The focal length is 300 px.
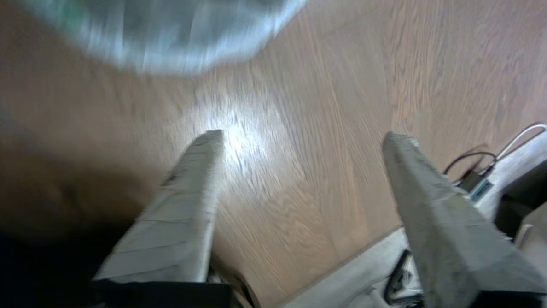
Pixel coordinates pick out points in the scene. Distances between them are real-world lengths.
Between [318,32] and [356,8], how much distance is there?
0.09 meters

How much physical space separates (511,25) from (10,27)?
1.00 m

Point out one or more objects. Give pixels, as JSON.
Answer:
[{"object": "bag", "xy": [168, 29]}]

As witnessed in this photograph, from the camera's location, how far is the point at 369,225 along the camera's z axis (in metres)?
0.96

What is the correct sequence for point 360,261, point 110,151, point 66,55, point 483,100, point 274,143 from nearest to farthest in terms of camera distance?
point 66,55 < point 110,151 < point 274,143 < point 483,100 < point 360,261

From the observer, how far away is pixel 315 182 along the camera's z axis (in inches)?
29.24

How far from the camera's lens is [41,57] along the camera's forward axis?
407 mm

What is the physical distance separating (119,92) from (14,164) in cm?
19.2

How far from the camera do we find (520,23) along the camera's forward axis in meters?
0.74

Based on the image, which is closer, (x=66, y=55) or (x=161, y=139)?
(x=66, y=55)

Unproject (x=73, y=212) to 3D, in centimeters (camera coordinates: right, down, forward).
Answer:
(-35.8, 10.4, 53.4)

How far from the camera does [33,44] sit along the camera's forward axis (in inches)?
15.64

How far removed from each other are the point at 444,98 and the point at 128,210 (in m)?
0.79

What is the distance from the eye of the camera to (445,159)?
924mm

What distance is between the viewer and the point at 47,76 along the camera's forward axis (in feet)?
1.38

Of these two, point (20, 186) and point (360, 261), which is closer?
point (20, 186)

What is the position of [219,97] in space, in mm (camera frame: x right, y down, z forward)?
(-98, -100, 540)

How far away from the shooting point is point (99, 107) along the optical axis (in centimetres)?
46.6
